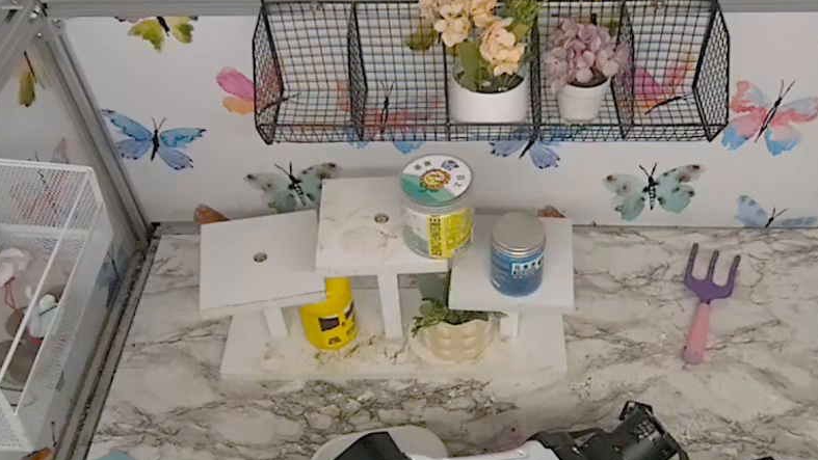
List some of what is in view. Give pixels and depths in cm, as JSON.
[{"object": "white stepped display stand", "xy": [332, 287], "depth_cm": 97.9}, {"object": "purple garden fork", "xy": [708, 289], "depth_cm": 116.4}, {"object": "blue can", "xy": [518, 239], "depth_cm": 89.8}, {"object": "yellow bottle", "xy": [331, 323], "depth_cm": 101.6}]
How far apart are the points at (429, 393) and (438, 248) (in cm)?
25.5
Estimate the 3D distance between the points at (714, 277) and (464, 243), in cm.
47.9
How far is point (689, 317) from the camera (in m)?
1.128
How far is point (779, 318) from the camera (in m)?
1.125
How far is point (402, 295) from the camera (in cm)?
102.1
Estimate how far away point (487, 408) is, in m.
1.030
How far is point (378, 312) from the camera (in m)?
1.049
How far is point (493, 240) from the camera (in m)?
0.898
